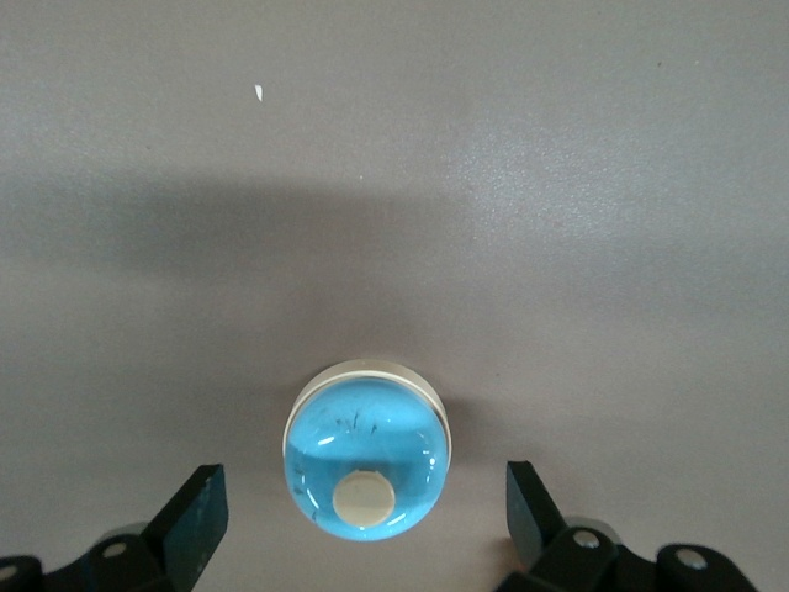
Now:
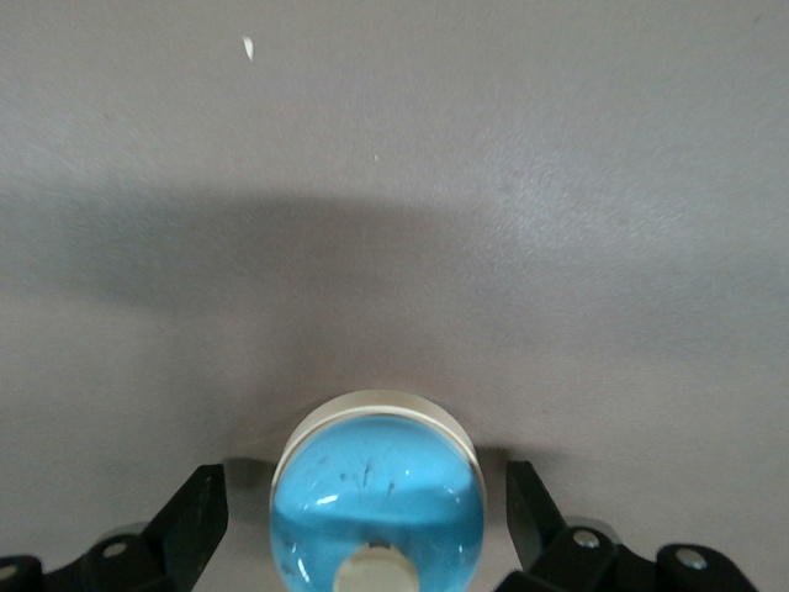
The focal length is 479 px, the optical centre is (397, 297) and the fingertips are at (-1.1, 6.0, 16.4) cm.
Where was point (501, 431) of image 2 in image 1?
[463, 390]
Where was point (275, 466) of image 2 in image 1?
[286, 420]
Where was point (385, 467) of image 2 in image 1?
[370, 415]
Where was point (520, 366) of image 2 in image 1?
[479, 340]
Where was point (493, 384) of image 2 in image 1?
[457, 353]
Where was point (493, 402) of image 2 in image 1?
[457, 368]
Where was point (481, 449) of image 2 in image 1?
[448, 405]
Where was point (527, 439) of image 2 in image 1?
[484, 397]
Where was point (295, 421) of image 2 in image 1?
[300, 384]
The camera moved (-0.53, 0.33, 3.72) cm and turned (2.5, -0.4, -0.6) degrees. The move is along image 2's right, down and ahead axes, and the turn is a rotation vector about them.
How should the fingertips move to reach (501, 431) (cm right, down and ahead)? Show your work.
Match in image 1: (463, 390)
Lens distortion: small
With the camera's turn undone = (463, 390) rotated by (-2.5, 0.4, 0.6) degrees = (466, 413)
Parallax in x = 466 - 501 = -35 px
Pixels from centre = 466 - 397 = 69 px
Depth = (focal length * move right - pixels from centre * move ahead) / parallax = (479 * (-0.53) - 69 * 3.72) / (-35) = (-253.87 - 256.68) / (-35) = -510.55 / (-35) = 14.6 cm
Right of the camera = (x - centre x) * depth / focal length = (501 - 397) * 14.6 / 479 = 3.2 cm
Down from the camera = (y - centre y) * depth / focal length = (431 - 297) * 14.6 / 479 = 4.1 cm
From the fingertips = (right, down, depth) - fingertips = (3.2, 4.1, 14.6) - (-1.1, 6.0, 16.4) = (4.3, -1.9, -1.8) cm
Is that point where the fingertips would close? no
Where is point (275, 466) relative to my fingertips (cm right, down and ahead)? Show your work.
Match in image 1: (286, 420)
Lens distortion: small
With the camera's turn undone = (286, 420) rotated by (-2.5, 0.4, 0.6) degrees = (287, 441)
Parallax in y = 441 - 466 = -25 px
Pixels from centre = 441 - 297 = 144 px
Depth = (focal length * move down - pixels from centre * move ahead) / parallax = (479 * 0.33 - 144 * 3.72) / (-25) = (158.07 - 535.68) / (-25) = -377.61 / (-25) = 15.1 cm
Right of the camera = (x - centre x) * depth / focal length = (275 - 397) * 15.1 / 479 = -3.8 cm
Down from the camera = (y - centre y) * depth / focal length = (466 - 297) * 15.1 / 479 = 5.3 cm
From the fingertips = (right, down, depth) - fingertips = (-3.8, 5.3, 15.1) - (-1.1, 6.0, 16.4) = (-2.7, -0.7, -1.3) cm
Is that point where the fingertips would close? maybe
